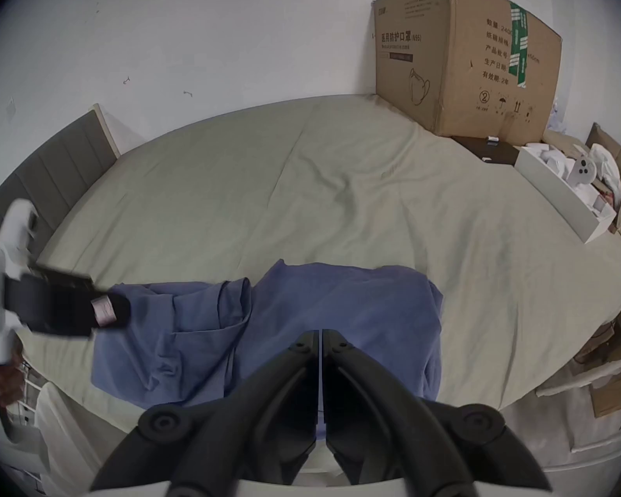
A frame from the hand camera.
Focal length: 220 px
[request] For this image, determine the depth of the crumpled blue shirt at [310, 305]. Measure in centimetres. Number only.
[reply] 19.1
[request] what depth is the point at [198, 210] at
Measure in centimetres. Number only.
[reply] 37.2
[request] I'd like to know the distance between the point at [467, 226] and the point at [198, 210]. Measure in centimetres. Number only.
[reply] 45.4
[request] Where along the depth axis is the point at [467, 226], counting from the camera? Measure in centimetres. Number only.
[reply] 27.7
